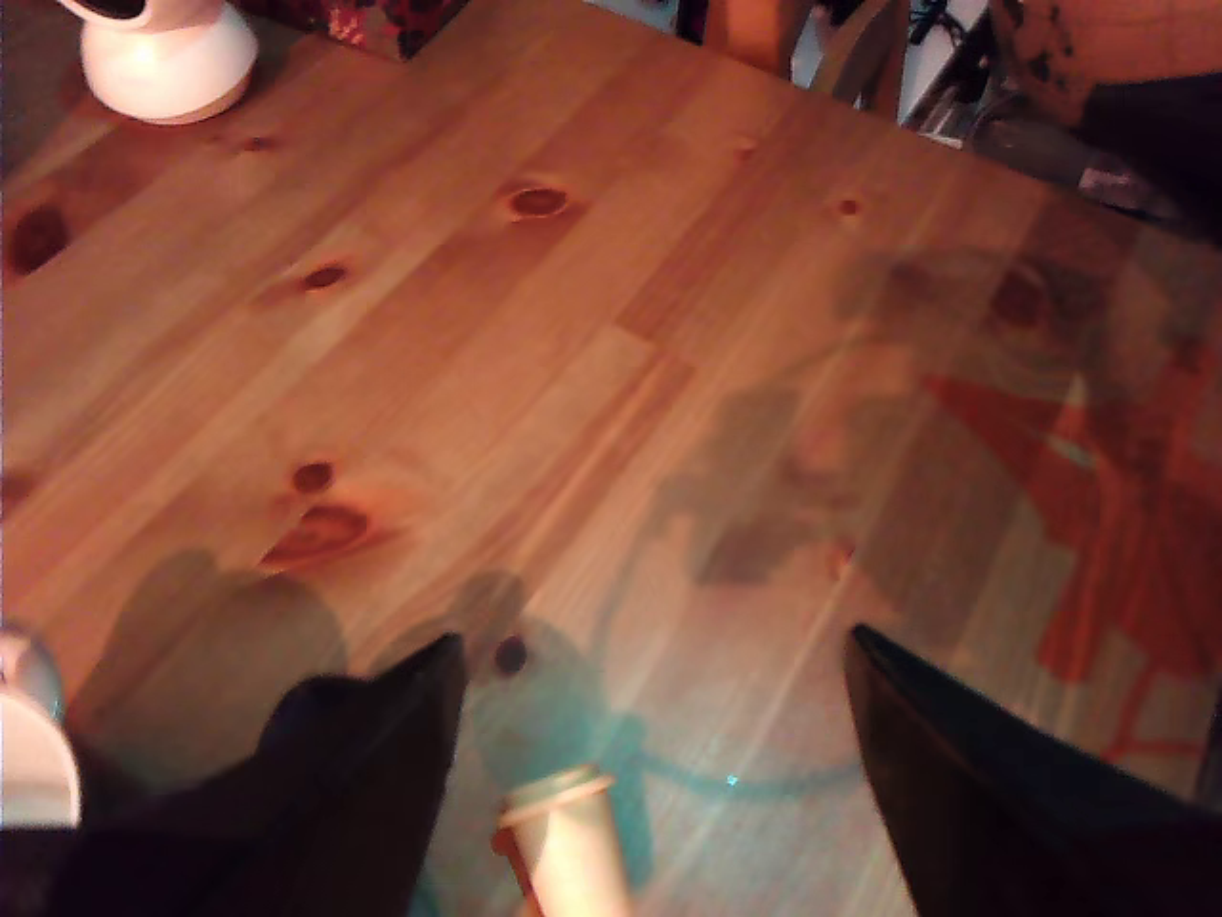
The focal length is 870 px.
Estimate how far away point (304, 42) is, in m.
0.485
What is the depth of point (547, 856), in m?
0.249
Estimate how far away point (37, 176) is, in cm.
42.2
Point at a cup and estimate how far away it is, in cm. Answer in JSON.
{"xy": [558, 816], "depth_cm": 25.0}
